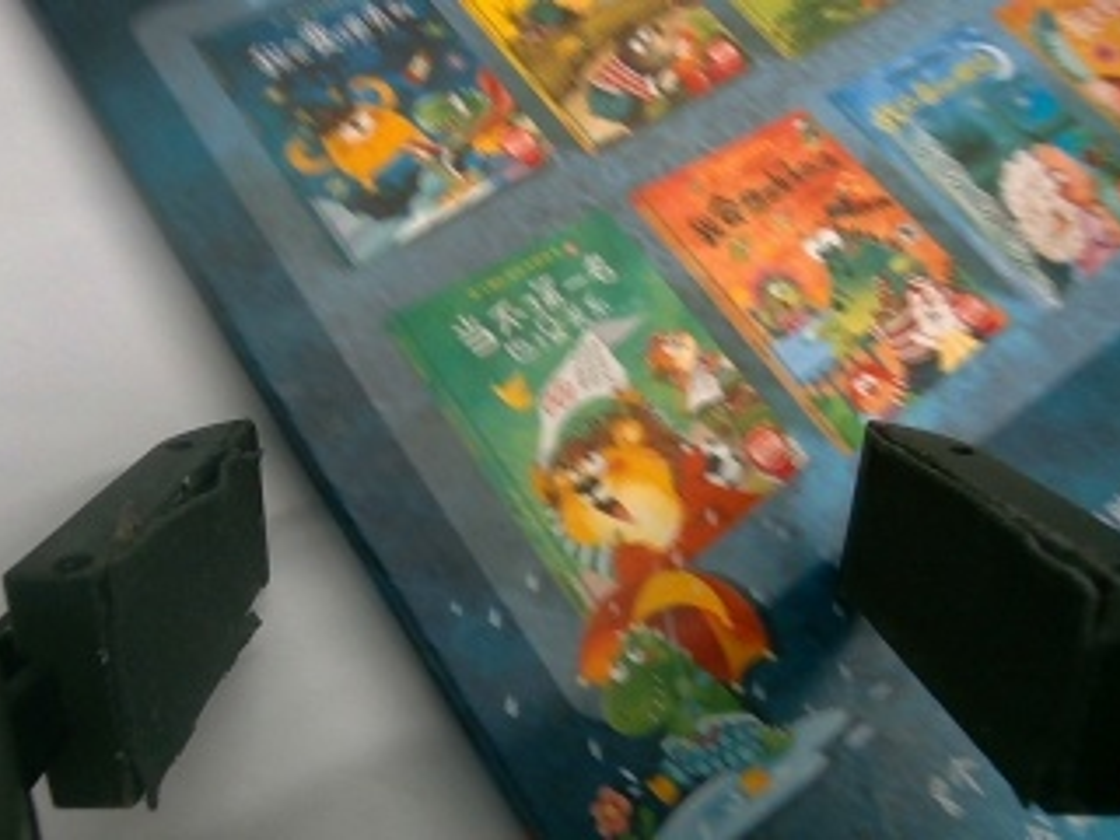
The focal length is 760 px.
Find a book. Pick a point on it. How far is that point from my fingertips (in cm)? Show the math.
Where the fingertips would meet: pixel (548, 470), depth ≈ 11.4 cm
Book: pixel (960, 113), depth ≈ 15.0 cm
Ahead = object depth − fingertip depth = 15.0 − 11.4 = 3.6 cm
Right of the fingertips ≈ 8.5 cm
Down from the fingertips ≈ -6.9 cm
Distance = √(ahead² + right² + down²) = √(3.6² + 8.5² + (-6.9)²) = 11.5 cm
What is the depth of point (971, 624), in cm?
7.7
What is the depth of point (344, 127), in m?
0.128
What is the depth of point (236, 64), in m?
0.134
